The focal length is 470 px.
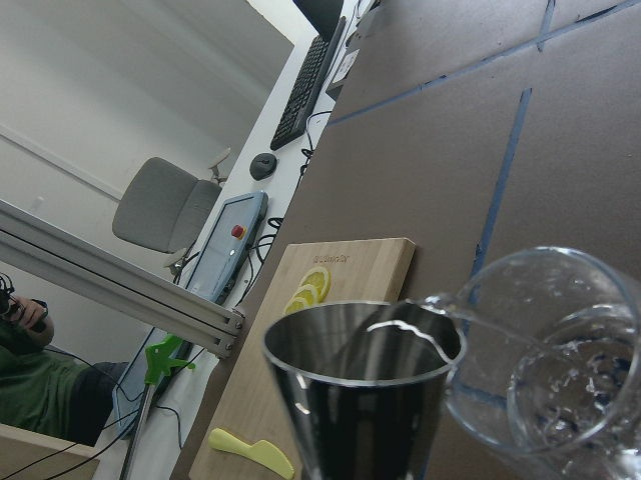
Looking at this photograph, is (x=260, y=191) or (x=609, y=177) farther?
(x=260, y=191)

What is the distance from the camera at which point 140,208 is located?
201.9 centimetres

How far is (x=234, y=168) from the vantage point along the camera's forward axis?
141.6 centimetres

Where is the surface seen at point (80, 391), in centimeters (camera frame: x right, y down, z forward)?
(-69.0, 42.8, 133.4)

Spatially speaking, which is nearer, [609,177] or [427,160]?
[609,177]

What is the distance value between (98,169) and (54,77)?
485 mm

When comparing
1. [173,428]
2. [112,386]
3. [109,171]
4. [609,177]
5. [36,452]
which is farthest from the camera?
[109,171]

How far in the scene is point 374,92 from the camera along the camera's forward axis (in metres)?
0.740

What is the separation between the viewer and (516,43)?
53.0 cm

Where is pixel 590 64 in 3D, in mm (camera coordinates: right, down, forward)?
(251, -166, 432)

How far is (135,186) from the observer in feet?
6.674

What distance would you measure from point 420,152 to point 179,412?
0.681 metres

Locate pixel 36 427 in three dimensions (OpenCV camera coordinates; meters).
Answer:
(-0.792, 0.516, 1.291)

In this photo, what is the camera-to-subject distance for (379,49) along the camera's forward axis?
2.643ft

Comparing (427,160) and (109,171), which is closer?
(427,160)

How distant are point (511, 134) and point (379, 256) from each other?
182 millimetres

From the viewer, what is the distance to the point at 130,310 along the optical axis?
600mm

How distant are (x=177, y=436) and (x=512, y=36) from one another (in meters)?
0.841

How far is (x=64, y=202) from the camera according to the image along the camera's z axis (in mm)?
2284

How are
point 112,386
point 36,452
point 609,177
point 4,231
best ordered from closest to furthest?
point 609,177, point 4,231, point 36,452, point 112,386

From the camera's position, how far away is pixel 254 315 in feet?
2.173

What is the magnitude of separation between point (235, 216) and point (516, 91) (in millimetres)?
770

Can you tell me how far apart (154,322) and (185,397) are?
367 mm
